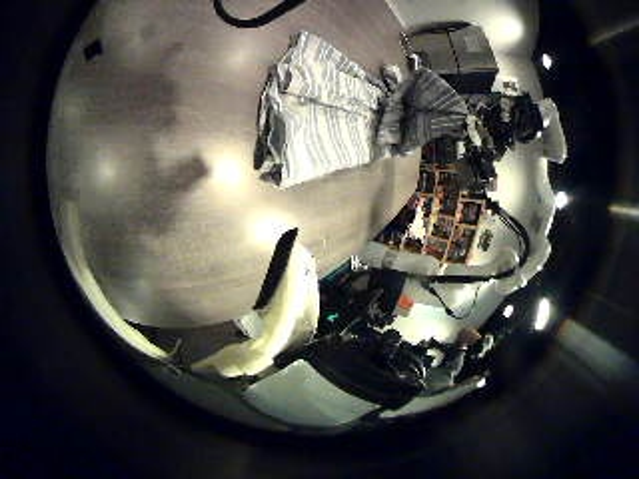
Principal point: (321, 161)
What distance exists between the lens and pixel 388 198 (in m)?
0.512

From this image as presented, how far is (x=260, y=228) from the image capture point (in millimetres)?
194

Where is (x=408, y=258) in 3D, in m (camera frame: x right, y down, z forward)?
(0.300, 0.337, 0.420)

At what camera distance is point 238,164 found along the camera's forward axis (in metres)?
0.171

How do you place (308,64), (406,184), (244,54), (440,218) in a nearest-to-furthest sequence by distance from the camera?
1. (244,54)
2. (308,64)
3. (406,184)
4. (440,218)

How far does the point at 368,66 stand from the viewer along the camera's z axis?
0.374m

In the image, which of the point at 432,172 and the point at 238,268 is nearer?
the point at 238,268

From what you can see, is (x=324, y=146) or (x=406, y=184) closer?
(x=324, y=146)

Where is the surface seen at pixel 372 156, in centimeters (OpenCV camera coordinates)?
(12.6, -1.2, 36.8)

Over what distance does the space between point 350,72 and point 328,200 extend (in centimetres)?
27.1

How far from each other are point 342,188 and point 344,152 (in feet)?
0.281

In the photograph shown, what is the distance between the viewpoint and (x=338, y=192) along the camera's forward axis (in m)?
0.311

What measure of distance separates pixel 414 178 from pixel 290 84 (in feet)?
2.846

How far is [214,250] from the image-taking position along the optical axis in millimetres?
147

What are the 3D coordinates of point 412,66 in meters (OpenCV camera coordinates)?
(0.516, -0.540, 0.687)

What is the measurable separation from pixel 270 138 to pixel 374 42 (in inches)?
19.69

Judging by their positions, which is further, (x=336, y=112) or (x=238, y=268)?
(x=336, y=112)

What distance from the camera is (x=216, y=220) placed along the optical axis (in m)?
0.152

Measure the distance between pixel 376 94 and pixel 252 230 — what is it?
1.339 feet

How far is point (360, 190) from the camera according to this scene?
1.215 ft

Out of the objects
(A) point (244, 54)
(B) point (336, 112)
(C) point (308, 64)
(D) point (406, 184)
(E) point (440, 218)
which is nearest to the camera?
(A) point (244, 54)

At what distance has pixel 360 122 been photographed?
1.075ft

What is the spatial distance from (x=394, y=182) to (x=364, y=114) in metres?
0.336
